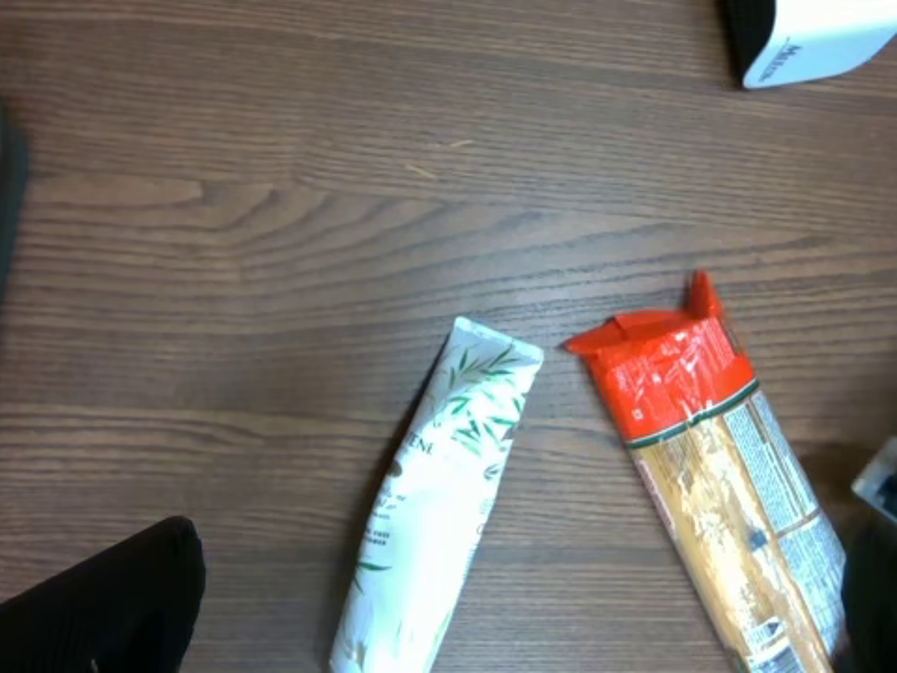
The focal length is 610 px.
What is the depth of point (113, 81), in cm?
31.9
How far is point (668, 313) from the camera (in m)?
0.359
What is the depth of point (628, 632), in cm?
34.7
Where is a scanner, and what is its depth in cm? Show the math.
Location: (817, 34)
Edges: (727, 44), (884, 44)
Apparent span = 884 − 727 = 157 px
Physical span ≈ 8.9 cm
Distance from the camera = focal length × physical span / apparent span = 610 × 8.9 / 157 = 34.6 cm
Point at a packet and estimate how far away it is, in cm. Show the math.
Location: (726, 496)
Edges: (664, 524), (792, 456)
Apparent span = √((792 − 664)² + (524 − 456)²) = 145 px
Physical span ≈ 8.4 cm
Distance from the camera = focal length × physical span / apparent span = 610 × 8.4 / 145 = 35.3 cm
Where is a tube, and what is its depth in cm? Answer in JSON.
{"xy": [438, 496], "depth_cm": 29.2}
